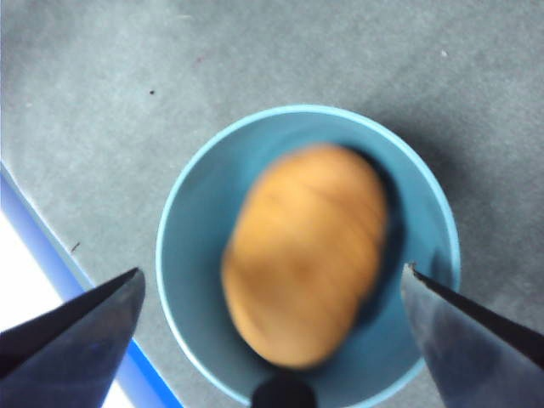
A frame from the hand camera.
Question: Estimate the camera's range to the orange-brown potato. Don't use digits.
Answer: One hundred forty-nine millimetres.

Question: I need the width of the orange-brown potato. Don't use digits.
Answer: Sixty-six millimetres.

